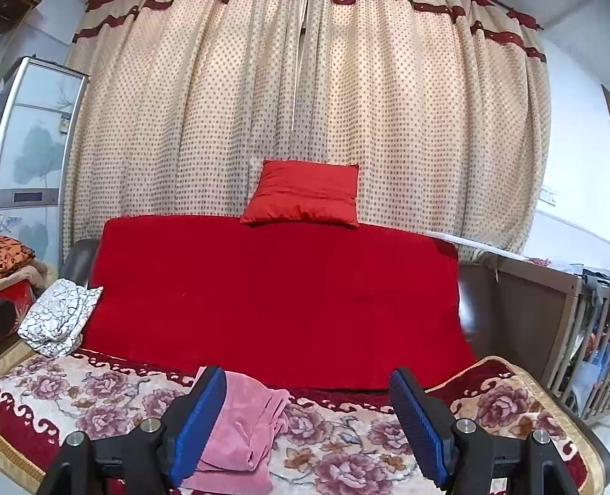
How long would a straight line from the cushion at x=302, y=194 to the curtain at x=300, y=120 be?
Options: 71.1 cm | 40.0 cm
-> 40.0 cm
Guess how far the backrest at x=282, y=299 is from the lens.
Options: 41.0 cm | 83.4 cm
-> 83.4 cm
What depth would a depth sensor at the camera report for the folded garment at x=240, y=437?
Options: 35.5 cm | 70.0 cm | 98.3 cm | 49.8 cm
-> 35.5 cm
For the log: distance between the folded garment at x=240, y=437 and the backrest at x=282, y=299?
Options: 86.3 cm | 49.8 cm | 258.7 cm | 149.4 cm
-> 49.8 cm
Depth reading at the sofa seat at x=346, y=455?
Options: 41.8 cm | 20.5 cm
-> 41.8 cm
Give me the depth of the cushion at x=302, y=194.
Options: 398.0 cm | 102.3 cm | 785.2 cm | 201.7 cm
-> 102.3 cm
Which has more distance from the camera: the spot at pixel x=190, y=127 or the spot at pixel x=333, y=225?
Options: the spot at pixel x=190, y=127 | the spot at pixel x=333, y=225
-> the spot at pixel x=190, y=127
